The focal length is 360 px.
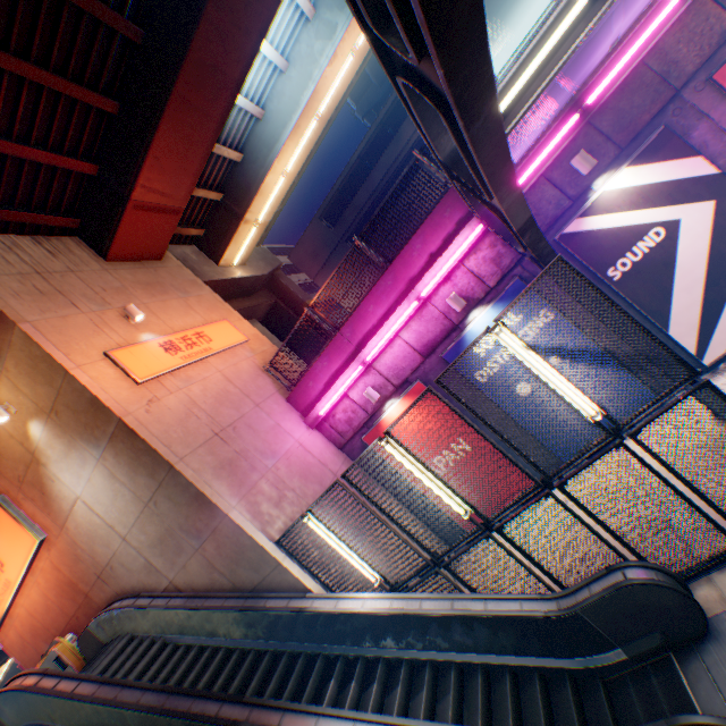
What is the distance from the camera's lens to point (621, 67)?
6277 mm

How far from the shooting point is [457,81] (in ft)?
6.48

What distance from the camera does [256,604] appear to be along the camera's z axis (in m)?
7.54

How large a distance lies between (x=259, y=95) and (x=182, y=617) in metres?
16.2

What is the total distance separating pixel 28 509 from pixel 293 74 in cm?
1598

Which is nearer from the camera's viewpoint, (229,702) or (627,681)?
(627,681)

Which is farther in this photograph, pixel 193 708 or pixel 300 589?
pixel 300 589

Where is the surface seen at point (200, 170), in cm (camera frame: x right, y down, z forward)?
(-510, -603, 1138)

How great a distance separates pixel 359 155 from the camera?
28266mm

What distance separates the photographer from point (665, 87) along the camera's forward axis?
6.94 m

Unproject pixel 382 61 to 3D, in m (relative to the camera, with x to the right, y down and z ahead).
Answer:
(0.14, -2.10, 2.53)

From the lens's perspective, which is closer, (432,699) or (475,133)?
(475,133)

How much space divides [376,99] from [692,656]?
5844 centimetres

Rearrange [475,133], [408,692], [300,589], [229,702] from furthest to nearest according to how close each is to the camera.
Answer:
1. [300,589]
2. [408,692]
3. [229,702]
4. [475,133]

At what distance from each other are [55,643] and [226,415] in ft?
27.6

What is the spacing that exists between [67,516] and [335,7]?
17314mm

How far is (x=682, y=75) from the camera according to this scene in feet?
22.4

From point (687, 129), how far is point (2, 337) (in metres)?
14.8

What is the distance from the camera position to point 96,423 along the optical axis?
25.8ft

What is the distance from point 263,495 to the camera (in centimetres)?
839

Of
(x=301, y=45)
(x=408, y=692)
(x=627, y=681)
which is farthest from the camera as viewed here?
(x=301, y=45)

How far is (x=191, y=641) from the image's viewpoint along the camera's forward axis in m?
8.21

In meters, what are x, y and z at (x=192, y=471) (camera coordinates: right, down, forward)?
(-3.63, 2.30, 7.71)
